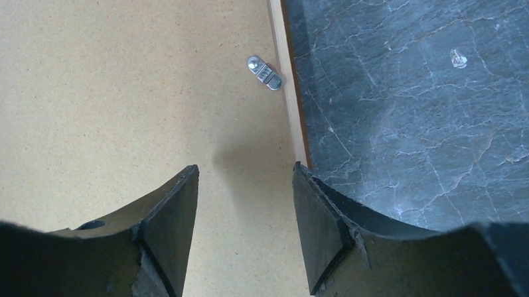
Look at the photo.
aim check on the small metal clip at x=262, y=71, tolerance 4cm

yes

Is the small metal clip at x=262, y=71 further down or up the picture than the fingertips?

up

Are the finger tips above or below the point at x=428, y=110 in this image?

below

